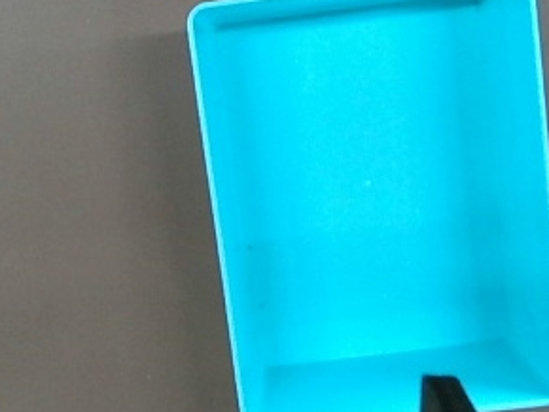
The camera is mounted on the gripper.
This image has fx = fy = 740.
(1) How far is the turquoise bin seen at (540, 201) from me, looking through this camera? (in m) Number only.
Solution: 0.524
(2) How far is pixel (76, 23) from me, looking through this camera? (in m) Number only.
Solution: 0.594
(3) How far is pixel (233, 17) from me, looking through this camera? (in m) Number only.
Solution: 0.550
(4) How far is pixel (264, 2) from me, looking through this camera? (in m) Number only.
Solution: 0.506
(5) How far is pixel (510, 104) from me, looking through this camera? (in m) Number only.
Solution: 0.556
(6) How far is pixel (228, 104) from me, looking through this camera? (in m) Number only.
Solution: 0.603
